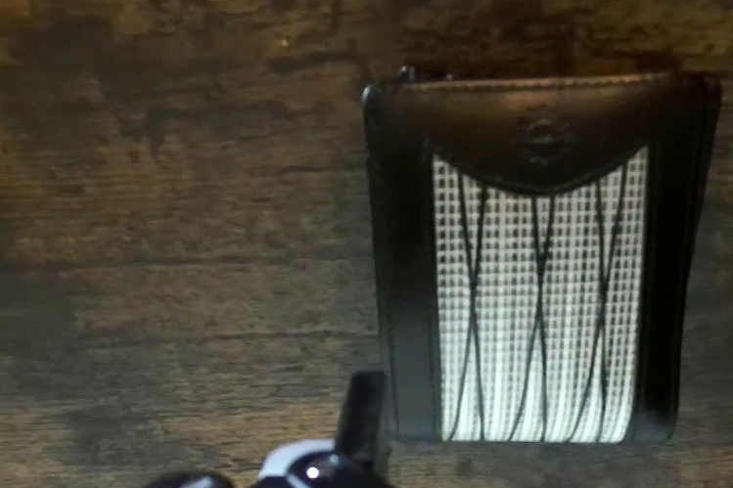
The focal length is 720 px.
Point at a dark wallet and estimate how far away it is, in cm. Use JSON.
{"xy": [539, 174], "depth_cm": 19.1}
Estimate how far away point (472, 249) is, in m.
0.20
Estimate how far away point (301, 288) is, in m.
0.23
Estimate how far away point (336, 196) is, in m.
0.22
